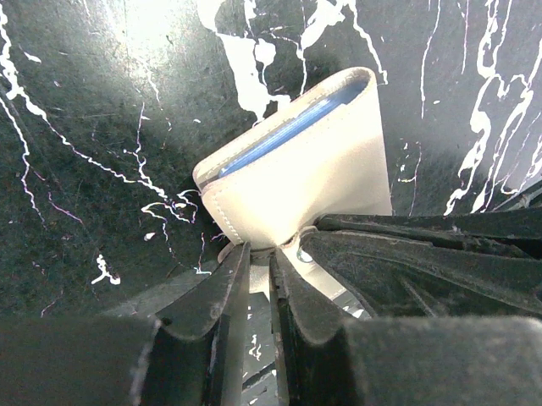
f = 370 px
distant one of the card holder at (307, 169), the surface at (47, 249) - the card holder at (307, 169)
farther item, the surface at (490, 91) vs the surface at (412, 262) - the surface at (490, 91)
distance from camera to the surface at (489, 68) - 7.7 in
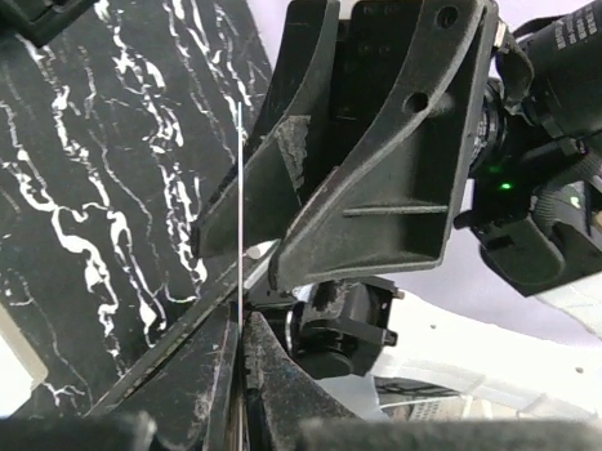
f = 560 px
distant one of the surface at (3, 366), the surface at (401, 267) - the surface at (3, 366)
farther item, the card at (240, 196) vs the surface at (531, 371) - the surface at (531, 371)
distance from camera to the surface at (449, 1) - 8.1 in
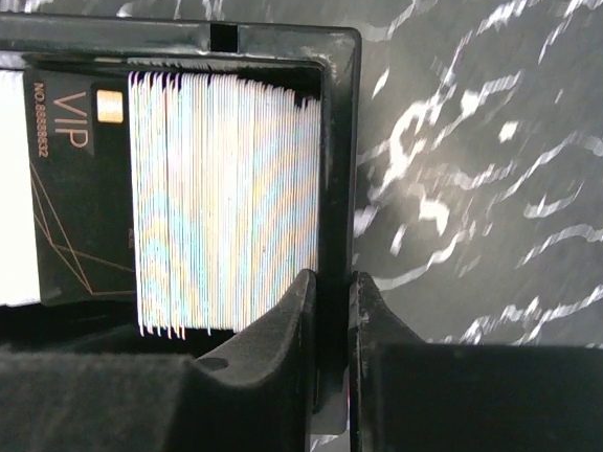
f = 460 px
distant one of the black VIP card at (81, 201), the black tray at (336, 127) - the black VIP card
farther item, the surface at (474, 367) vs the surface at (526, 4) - the surface at (526, 4)
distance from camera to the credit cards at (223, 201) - 6.3 in
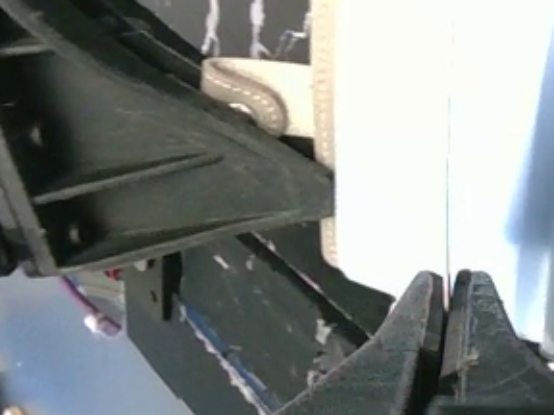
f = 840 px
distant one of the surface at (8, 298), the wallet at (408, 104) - the surface at (8, 298)
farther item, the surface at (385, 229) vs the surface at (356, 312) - the surface at (356, 312)
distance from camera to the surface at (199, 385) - 17.2 in
